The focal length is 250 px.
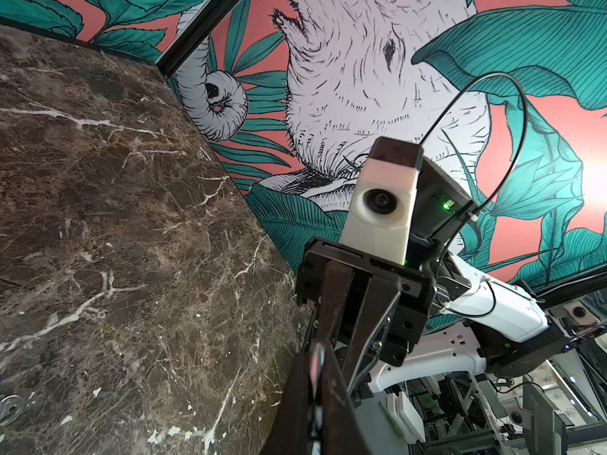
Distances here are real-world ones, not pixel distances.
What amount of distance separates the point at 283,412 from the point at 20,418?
30.8 cm

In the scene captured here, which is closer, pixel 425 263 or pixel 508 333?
pixel 425 263

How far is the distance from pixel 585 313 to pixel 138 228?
0.99m

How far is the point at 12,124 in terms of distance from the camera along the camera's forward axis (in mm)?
322

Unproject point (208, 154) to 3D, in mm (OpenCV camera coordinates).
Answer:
(-236, -171, 639)

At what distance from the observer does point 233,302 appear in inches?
19.32

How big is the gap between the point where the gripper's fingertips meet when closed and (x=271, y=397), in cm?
44.0

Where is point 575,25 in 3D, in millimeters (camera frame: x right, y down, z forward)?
(533, -369, 470)

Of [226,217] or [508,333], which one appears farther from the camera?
[226,217]

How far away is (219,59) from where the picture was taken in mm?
660

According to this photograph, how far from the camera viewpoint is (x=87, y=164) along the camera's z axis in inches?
14.87

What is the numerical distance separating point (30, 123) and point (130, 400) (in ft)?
1.15

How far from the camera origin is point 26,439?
230mm

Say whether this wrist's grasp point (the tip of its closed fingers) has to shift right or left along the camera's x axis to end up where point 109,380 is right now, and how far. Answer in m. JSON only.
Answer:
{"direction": "left", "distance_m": 0.214}

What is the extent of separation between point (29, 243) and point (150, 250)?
5.12 inches

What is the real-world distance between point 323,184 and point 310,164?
6.3cm

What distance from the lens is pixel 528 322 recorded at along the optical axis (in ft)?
1.09

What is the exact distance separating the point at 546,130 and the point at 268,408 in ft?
2.54

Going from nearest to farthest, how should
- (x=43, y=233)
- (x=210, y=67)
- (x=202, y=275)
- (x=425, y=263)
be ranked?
(x=425, y=263), (x=43, y=233), (x=202, y=275), (x=210, y=67)

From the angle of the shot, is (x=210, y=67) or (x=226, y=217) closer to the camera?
(x=226, y=217)

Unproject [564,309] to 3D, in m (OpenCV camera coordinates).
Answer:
(0.679, 0.198, 0.647)

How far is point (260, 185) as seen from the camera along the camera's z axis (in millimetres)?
746

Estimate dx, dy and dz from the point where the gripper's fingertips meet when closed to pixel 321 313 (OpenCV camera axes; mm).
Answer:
(8, 0, 60)

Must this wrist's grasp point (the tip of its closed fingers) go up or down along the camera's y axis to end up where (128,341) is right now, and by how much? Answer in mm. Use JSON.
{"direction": "down", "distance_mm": 81}

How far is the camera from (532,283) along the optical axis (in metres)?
0.67

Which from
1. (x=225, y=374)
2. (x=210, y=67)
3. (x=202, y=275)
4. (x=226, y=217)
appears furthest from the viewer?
(x=210, y=67)

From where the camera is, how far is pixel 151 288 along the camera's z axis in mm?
375
